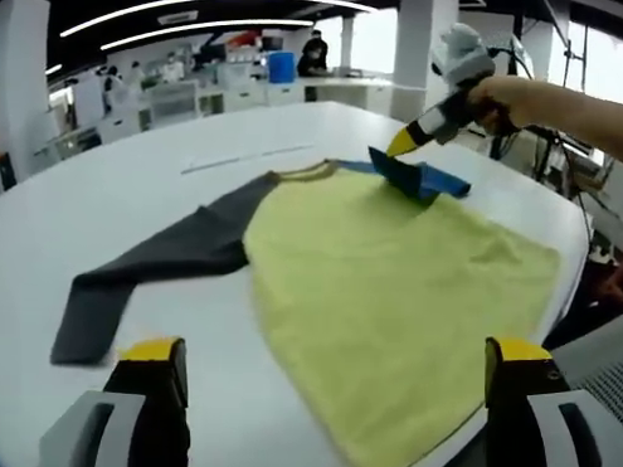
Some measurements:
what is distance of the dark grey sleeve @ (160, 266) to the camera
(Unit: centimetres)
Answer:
25.6 centimetres.
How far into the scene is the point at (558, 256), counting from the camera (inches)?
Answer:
10.3 inches.
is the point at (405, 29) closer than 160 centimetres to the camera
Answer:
No.
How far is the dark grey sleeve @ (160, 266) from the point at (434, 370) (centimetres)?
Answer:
28.1 centimetres.
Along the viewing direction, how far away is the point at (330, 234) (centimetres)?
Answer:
31.2 centimetres.
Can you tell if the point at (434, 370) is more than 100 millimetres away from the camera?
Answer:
Yes.
